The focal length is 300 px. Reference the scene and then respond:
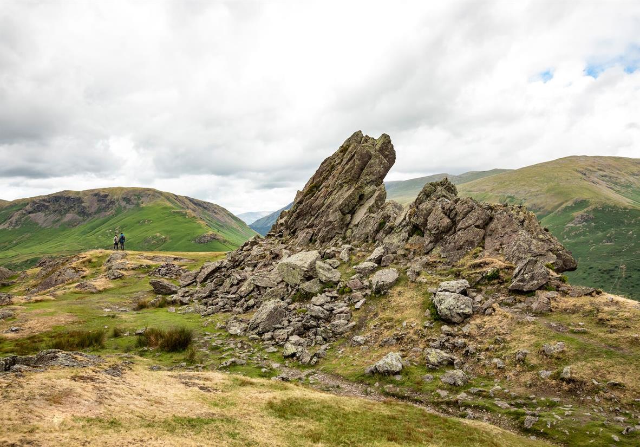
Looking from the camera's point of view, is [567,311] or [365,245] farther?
[365,245]

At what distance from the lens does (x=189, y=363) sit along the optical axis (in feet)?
120

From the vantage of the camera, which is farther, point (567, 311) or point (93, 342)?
point (93, 342)

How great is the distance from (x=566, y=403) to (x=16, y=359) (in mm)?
45053

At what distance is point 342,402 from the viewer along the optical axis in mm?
27062

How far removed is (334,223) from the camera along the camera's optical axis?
70.8m

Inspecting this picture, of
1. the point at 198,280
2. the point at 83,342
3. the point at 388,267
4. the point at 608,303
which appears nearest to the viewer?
the point at 608,303

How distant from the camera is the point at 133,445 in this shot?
54.2 ft

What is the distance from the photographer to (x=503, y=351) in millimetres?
30203

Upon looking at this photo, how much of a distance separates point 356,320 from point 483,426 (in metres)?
21.9

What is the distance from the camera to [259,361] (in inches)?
1507

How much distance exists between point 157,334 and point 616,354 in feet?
167

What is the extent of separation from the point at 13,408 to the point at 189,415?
971 cm

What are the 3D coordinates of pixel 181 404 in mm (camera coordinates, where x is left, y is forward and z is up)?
(10707, 23234, -13942)

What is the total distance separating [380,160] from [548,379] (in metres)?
59.5

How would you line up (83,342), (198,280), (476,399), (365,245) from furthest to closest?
(198,280) → (365,245) → (83,342) → (476,399)

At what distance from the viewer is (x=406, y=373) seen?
3183 centimetres

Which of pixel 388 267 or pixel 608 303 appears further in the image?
pixel 388 267

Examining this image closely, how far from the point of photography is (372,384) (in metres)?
31.4

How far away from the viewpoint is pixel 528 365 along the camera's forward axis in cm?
2781

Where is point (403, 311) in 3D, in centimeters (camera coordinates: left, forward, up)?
(-1154, 4184, -1218)

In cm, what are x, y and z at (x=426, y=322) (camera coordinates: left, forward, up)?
(-1339, 3794, -1241)

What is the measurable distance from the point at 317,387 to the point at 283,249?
44.0 meters
